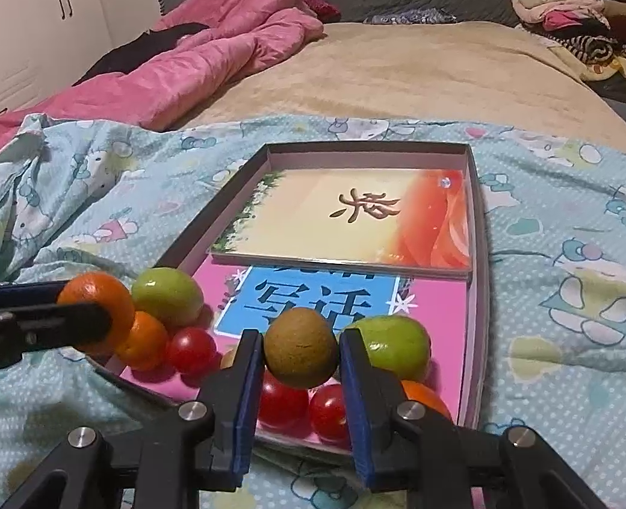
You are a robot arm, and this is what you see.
- Distance of the surface at (234,274) from the lens in millimeters? Roughly is fine. Digits only.
= 284
- The surface at (442,128) or the surface at (261,215): which one is farther away from the camera?
= surface at (442,128)
- If I'm looking through this camera, how far away is the surface at (366,338) in millimeters? Roughly is fine. Digits only.
= 174
- How far does the surface at (141,51) lie from the point of view of this shot in millimeters? Roughly is fine. Digits only.
= 1223
- depth from camera for the surface at (321,65)
Use millimeters. Roughly is fine. Digits only.
= 834
- What's the distance from my viewpoint to the surface at (111,31) in millimeters? Roughly is fine. Digits only.
= 2154
